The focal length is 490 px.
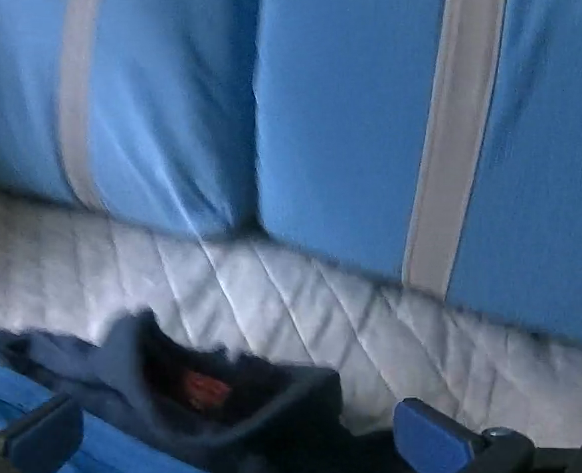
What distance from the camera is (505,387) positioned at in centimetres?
36.8

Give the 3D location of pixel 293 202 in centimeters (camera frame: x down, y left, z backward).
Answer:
(-3.1, -0.3, -45.1)

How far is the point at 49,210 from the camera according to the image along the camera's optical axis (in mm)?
592

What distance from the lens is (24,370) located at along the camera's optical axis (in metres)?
0.366

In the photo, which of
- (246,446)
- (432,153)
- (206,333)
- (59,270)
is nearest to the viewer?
(246,446)

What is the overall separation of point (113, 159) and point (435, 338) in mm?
359

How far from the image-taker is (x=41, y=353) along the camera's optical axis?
0.378 m

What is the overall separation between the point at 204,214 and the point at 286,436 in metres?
0.244

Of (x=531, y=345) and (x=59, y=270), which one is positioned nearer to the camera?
(x=531, y=345)

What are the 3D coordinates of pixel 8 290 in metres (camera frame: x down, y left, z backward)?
(0.058, 0.325, -0.502)

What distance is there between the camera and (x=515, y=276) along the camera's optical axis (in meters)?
0.376

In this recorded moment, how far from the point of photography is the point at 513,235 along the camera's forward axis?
363 mm

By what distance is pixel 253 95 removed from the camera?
448 mm

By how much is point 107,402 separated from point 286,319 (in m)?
0.174

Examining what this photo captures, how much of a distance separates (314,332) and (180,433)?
0.156m

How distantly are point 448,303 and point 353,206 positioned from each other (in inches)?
5.01

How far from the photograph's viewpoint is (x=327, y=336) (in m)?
0.426

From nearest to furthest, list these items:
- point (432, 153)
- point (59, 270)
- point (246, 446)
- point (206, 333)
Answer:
point (246, 446) → point (432, 153) → point (206, 333) → point (59, 270)

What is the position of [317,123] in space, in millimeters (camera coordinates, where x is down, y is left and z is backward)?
(-94, -23, -406)

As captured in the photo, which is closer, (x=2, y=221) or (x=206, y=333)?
(x=206, y=333)

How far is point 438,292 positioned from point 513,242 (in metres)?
0.084

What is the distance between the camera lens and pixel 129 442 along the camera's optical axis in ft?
1.013
